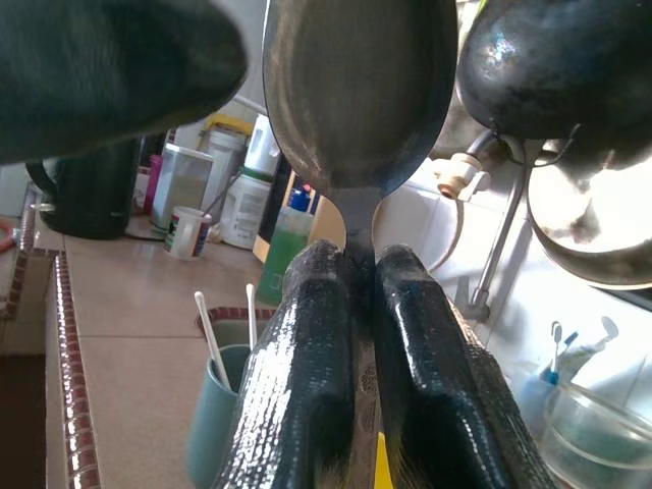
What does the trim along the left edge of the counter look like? It is a row of small dark reddish tiles with pale lines between them.
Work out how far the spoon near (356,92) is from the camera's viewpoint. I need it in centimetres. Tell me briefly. Close to 10.0 cm.
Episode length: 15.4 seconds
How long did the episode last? The episode lasted 15.4 seconds.
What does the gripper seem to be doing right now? Holding a metal utensil
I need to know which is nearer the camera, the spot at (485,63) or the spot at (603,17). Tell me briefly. It looks like the spot at (603,17) is nearer.
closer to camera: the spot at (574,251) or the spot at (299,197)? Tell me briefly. The spot at (574,251) is closest.
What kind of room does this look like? A kitchen
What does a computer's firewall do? Filters network traffic
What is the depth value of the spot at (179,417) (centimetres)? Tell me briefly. Maybe 37.4 cm.
